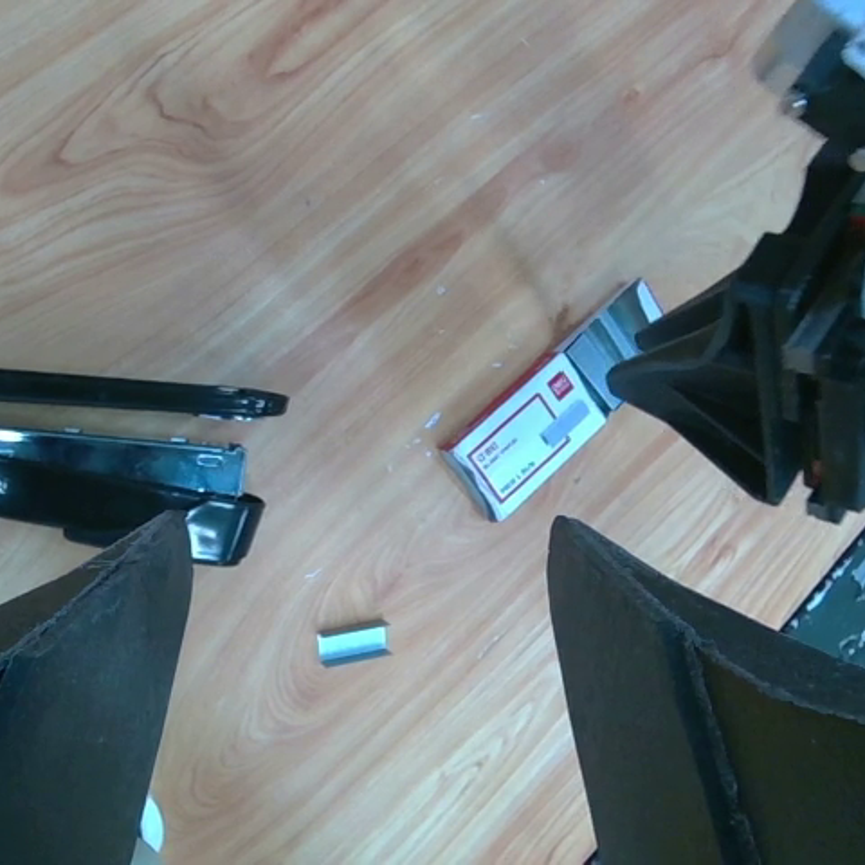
Tell me how wide the small box is. -> 0.040 m
